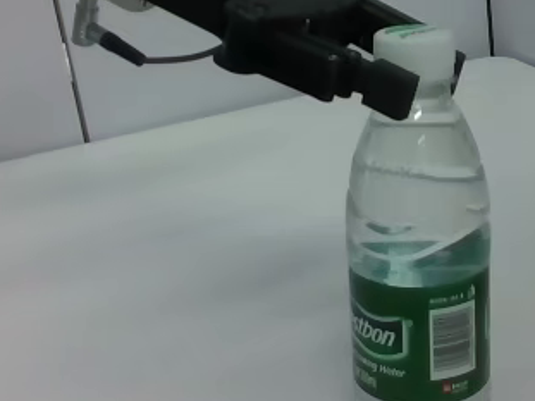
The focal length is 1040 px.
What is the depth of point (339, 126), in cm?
87.5
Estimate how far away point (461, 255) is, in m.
0.418
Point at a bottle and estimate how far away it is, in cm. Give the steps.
Position in the image: (418, 197)
Edges: (348, 244), (489, 244)
Apparent size = 489 - 348 = 141 px
True size ≈ 5.8 cm
Depth = focal length · true size / apparent size = 1040 · 5.8 / 141 = 42.8 cm
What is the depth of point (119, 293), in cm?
62.7
